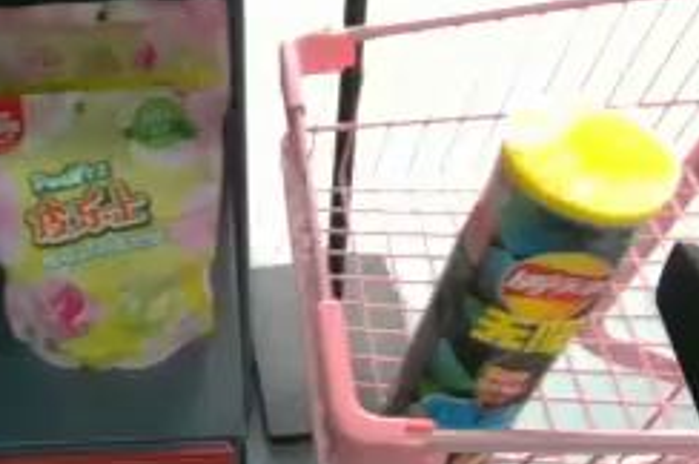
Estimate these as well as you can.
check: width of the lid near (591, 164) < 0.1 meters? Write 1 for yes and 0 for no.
1

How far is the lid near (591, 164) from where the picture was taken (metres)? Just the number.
0.357

